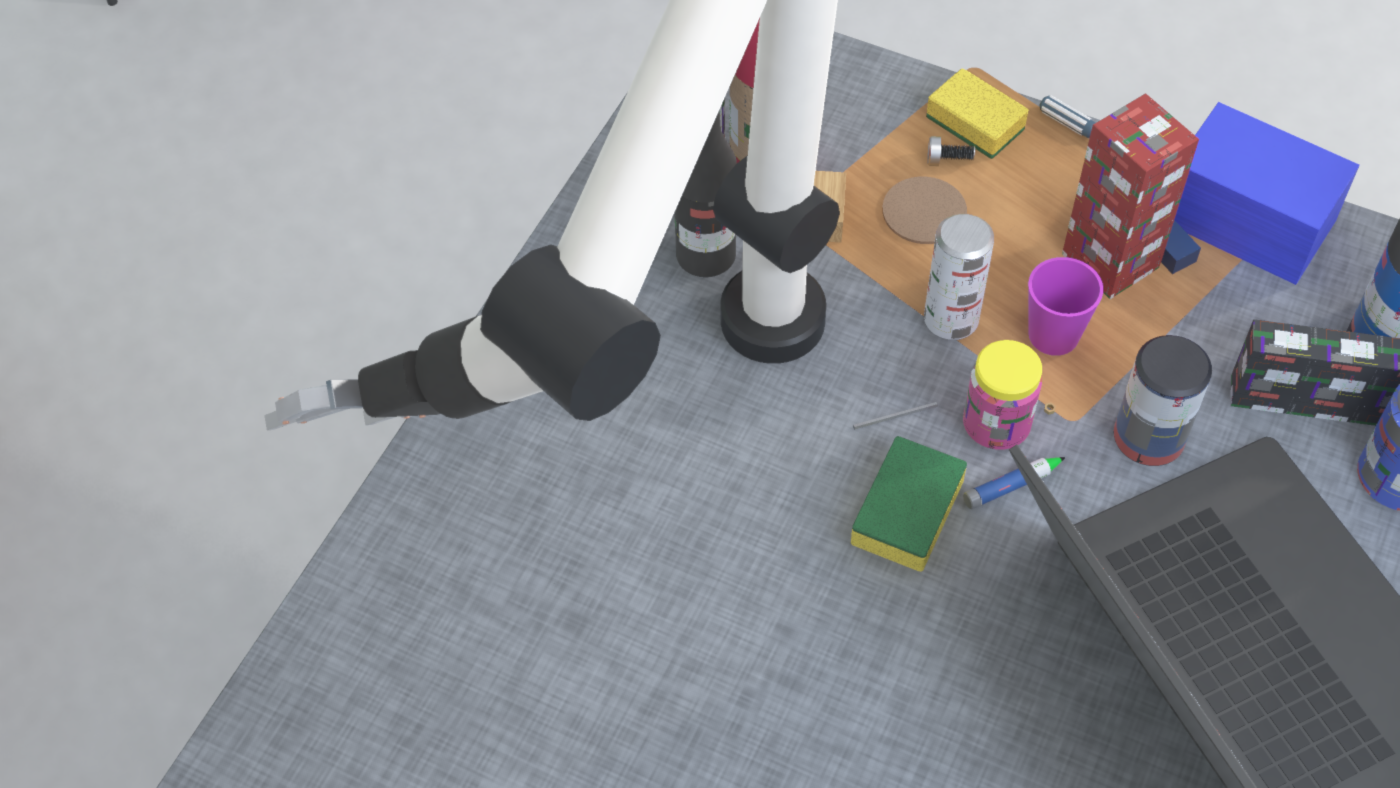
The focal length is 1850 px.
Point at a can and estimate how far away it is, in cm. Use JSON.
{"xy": [958, 276], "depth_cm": 169.8}
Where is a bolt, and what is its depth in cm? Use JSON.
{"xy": [947, 151], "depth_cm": 189.3}
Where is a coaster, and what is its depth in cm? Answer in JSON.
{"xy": [921, 207], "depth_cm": 187.2}
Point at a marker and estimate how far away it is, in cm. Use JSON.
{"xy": [1007, 483], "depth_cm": 167.7}
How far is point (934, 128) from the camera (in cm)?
193.6
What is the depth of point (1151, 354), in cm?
162.5
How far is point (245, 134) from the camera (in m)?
2.765
